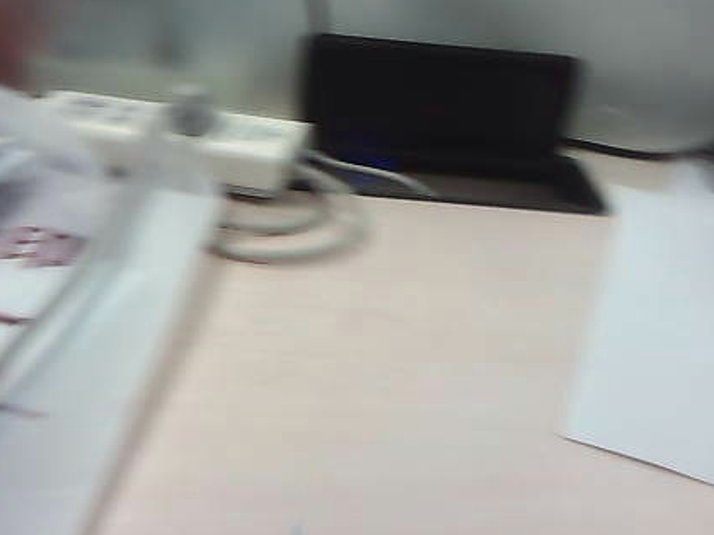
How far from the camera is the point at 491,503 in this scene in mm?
314

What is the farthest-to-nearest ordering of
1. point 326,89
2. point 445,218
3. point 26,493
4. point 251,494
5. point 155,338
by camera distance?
point 326,89 > point 445,218 > point 155,338 > point 251,494 > point 26,493

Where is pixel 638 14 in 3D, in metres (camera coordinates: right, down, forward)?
(0.233, -0.210, 0.642)

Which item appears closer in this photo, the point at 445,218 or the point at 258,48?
the point at 445,218

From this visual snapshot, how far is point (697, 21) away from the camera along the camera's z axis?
25.38 inches

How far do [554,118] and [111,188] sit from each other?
0.373 metres

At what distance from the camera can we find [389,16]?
2.092ft

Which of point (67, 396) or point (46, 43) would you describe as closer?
point (67, 396)

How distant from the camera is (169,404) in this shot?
1.148ft

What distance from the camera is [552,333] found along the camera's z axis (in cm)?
42.7

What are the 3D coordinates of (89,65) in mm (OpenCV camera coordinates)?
(-230, -174, 663)

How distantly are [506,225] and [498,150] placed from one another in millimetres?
136

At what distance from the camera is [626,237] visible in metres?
0.538

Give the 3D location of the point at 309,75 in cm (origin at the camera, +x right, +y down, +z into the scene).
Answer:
(-3.9, -15.5, 62.3)

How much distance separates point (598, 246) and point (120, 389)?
332 millimetres

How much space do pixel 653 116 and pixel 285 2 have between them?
33.7cm

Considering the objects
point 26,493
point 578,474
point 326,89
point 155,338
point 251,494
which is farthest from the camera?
point 326,89

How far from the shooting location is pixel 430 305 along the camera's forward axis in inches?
17.30

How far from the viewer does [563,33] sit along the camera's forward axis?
648 millimetres

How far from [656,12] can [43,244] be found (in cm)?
51.7

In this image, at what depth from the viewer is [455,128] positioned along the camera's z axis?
2.118 ft

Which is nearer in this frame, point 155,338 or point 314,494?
point 314,494

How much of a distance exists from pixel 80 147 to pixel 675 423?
0.392 meters
